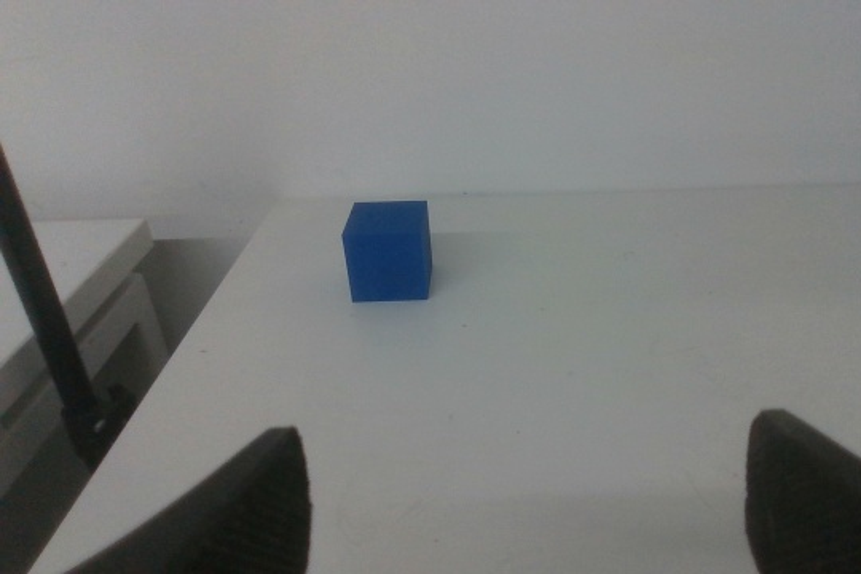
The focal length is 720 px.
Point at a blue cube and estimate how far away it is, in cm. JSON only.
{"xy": [388, 246], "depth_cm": 46.8}
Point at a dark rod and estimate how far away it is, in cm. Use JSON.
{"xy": [23, 254], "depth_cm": 42.0}
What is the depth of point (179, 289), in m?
0.711
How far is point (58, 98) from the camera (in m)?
0.615
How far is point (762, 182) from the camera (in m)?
0.646
